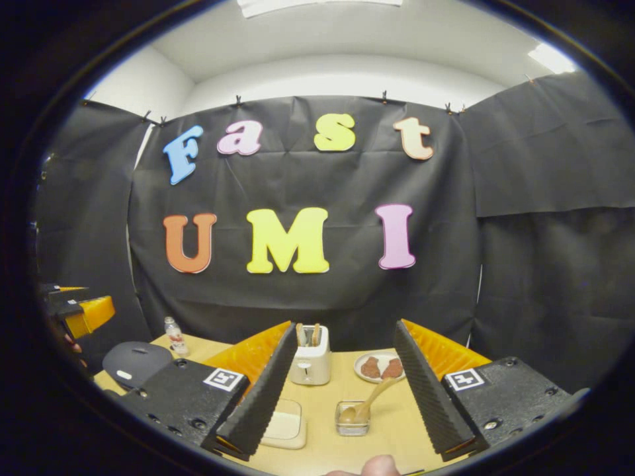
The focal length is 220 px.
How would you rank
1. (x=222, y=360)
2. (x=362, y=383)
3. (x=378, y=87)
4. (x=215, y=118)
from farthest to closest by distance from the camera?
1. (x=378, y=87)
2. (x=215, y=118)
3. (x=362, y=383)
4. (x=222, y=360)

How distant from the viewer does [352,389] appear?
0.497 meters

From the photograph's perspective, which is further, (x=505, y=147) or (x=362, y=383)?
(x=505, y=147)

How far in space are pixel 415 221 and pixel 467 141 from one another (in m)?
0.713

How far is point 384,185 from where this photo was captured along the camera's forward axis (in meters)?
0.957

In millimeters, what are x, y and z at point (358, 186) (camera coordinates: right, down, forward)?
(189, -276, 962)

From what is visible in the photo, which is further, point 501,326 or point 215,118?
point 215,118

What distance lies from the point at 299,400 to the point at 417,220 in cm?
95.0

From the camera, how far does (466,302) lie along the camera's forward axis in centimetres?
85.0

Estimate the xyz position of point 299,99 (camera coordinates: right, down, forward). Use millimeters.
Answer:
(-137, -907, 993)

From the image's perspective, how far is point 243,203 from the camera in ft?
3.104

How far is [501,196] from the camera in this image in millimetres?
699

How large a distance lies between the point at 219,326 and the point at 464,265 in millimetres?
1257

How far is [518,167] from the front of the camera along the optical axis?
1.853 ft

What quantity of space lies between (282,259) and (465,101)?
180.9 cm

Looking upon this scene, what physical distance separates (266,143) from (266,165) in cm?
15.4

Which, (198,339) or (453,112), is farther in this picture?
(453,112)

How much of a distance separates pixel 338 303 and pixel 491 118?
1.364 m

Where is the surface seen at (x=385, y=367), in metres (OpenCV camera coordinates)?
(0.220, 0.513, 0.585)

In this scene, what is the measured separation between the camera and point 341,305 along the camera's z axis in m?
0.893

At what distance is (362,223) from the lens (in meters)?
0.941

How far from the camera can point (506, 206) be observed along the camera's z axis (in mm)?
668

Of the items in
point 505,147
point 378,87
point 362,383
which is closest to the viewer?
point 362,383
